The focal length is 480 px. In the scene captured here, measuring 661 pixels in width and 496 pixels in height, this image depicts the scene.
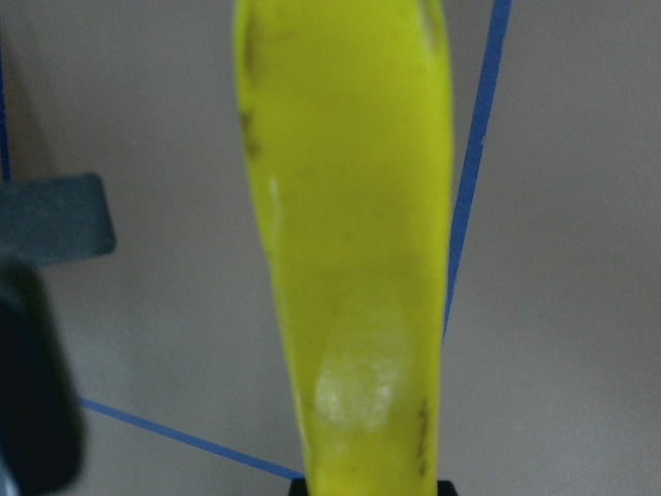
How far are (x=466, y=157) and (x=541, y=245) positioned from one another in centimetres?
7.3

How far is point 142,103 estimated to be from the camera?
36.8cm

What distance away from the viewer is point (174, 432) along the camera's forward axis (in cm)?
44.1

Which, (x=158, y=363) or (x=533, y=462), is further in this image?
(x=158, y=363)

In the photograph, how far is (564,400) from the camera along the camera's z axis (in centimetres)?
31.9

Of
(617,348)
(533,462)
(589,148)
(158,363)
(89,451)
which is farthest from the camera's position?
(89,451)

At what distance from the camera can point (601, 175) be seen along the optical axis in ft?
0.920

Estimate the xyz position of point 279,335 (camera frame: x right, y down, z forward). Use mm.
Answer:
(-41, 71, 379)

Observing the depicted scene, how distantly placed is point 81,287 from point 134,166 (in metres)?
0.134

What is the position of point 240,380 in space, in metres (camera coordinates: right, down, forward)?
(-0.077, 0.113, 0.402)

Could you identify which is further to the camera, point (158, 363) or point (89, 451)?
point (89, 451)

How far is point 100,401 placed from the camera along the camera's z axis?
0.462 metres

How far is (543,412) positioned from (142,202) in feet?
1.122

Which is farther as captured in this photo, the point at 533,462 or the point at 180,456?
the point at 180,456

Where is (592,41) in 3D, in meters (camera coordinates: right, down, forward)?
(0.147, -0.115, 0.266)

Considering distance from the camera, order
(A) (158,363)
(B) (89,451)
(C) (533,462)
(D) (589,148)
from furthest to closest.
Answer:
(B) (89,451) > (A) (158,363) > (C) (533,462) > (D) (589,148)

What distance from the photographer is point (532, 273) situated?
0.306 metres

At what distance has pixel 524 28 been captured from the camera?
0.275m

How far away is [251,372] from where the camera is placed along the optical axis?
0.396 m

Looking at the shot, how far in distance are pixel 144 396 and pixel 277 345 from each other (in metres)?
0.156

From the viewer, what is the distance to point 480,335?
32.7 centimetres

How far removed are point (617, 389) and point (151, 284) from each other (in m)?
0.358

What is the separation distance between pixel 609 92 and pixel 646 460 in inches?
9.32
